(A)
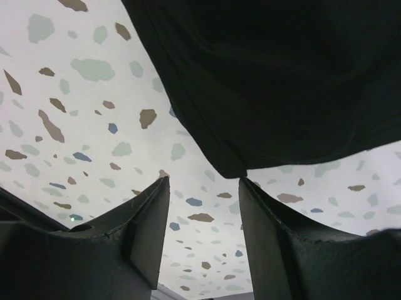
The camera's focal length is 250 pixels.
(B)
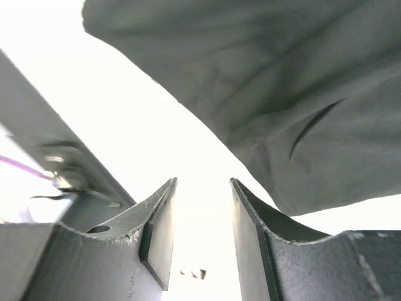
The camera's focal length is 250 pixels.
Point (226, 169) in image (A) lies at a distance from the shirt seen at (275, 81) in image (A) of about eight centimetres.
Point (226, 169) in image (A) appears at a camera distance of twenty centimetres.
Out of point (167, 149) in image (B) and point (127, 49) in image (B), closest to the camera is point (127, 49) in image (B).
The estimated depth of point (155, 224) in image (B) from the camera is nine centimetres.
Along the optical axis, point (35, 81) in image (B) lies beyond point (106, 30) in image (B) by six centimetres.
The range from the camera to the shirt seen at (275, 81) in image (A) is fifteen centimetres.
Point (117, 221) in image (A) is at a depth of eight centimetres.
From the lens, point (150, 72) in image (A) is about sixteen centimetres away.
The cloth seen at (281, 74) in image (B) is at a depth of fifteen centimetres.
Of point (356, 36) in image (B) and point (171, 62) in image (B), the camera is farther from point (171, 62) in image (B).
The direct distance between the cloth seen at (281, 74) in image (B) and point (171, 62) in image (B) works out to seven centimetres.
